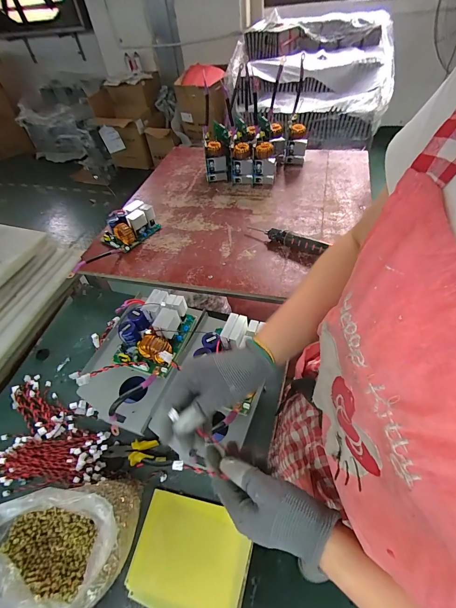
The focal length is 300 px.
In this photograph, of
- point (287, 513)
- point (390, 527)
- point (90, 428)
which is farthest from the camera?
point (90, 428)

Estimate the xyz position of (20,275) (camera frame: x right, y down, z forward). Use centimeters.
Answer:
(-51.2, -7.1, 72.9)

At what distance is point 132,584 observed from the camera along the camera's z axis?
0.43 meters

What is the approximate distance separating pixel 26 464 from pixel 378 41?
300.9cm

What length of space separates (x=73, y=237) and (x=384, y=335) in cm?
252.2

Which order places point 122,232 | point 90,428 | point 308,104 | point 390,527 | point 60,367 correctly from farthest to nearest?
point 308,104
point 122,232
point 60,367
point 90,428
point 390,527

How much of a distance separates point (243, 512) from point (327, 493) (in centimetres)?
11.2

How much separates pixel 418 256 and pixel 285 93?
2.38 m

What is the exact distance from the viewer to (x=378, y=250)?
0.23 m

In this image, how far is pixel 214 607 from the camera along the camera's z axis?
0.42 m

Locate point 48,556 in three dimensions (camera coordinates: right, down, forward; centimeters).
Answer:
(-24.6, 34.5, 40.5)

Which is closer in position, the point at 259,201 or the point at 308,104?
the point at 259,201

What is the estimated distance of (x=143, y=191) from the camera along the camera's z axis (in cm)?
106.5

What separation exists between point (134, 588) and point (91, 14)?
2.94 metres

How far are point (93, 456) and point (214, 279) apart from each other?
1.466 feet

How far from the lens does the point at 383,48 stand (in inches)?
81.65

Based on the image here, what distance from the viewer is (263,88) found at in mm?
2054

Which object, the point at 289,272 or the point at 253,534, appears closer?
the point at 253,534

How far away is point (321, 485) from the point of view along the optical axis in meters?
0.35

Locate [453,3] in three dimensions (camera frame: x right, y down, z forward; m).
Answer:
(1.386, -1.845, 1.818)

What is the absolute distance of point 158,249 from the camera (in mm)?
847

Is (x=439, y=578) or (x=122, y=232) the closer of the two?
(x=439, y=578)

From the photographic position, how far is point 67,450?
21.59 inches
